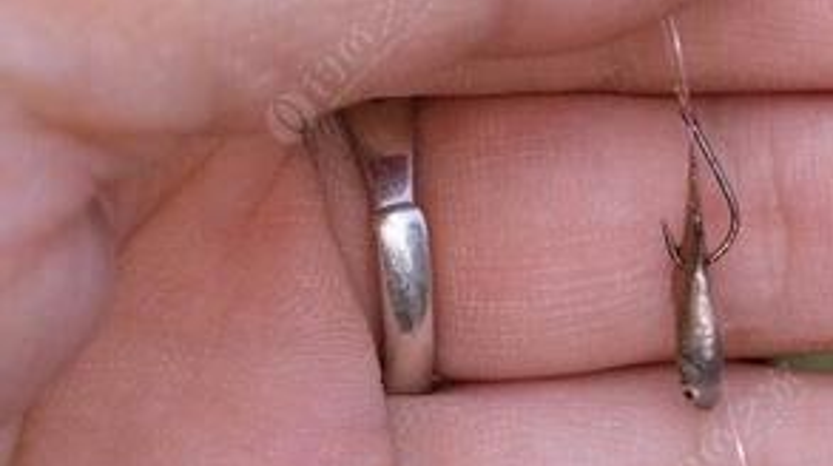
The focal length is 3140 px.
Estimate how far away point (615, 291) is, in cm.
22.1
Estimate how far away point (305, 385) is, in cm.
20.9
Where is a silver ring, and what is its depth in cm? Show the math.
Location: (396, 240)
Endpoints: (382, 100), (416, 390)
Size in the image = √((416 − 382)² + (390 − 100)²) = 292 px
Actual size ≈ 2.0 cm
Distance = focal length × actual size ÷ size in the image = 3140 × 2.0 ÷ 292 = 21.5 cm
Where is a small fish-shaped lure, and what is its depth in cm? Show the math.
Location: (697, 274)
Endpoints: (695, 115), (697, 404)
Size in the image = √((697 − 695)² + (404 − 115)²) = 289 px
Actual size ≈ 2.0 cm
Distance = focal length × actual size ÷ size in the image = 3140 × 2.0 ÷ 289 = 21.7 cm
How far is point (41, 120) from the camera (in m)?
0.183
